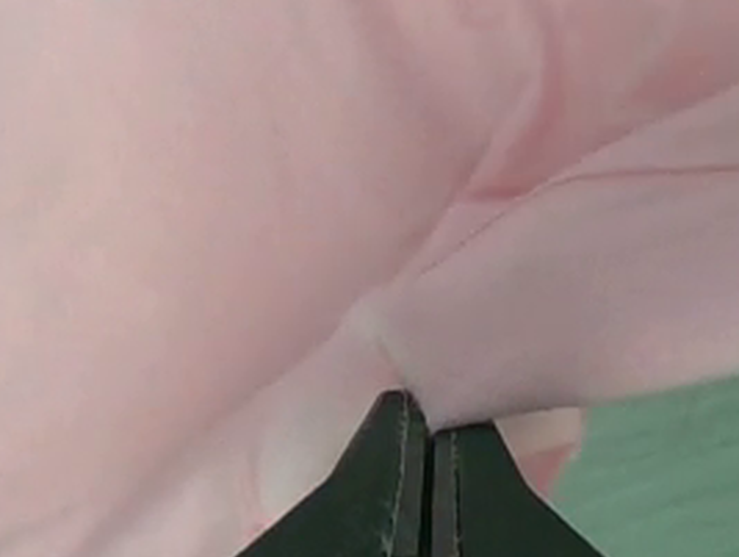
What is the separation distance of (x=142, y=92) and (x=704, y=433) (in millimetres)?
208

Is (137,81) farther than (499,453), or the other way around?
(137,81)

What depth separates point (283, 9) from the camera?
33.6 centimetres

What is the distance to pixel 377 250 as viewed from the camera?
1.136ft

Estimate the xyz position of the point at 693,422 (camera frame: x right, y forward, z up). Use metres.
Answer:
(0.101, 0.331, -0.045)

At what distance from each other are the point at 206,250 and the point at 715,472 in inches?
7.03

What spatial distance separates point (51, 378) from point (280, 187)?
0.363 feet

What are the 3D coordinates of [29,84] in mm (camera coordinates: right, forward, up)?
(-111, 364, 63)

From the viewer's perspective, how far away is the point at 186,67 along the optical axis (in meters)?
0.35

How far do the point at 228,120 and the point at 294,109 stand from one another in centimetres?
2.2

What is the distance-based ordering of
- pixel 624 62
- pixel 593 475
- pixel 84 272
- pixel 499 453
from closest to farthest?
pixel 499 453, pixel 624 62, pixel 593 475, pixel 84 272

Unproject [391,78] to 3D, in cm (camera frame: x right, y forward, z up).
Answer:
(0.7, 33.3, 6.1)

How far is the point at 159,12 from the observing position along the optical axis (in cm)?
34.7

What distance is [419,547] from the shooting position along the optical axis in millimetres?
92

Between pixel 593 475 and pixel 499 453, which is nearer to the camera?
pixel 499 453

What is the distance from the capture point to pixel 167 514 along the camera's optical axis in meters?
0.39

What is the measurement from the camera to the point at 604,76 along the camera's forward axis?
1.045ft

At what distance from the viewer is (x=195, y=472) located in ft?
1.25

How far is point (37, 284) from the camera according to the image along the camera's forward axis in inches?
14.91

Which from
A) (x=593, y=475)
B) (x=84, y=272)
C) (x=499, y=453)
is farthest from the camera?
(x=84, y=272)

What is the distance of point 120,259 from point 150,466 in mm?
74

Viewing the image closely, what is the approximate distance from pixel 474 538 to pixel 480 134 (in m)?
0.25
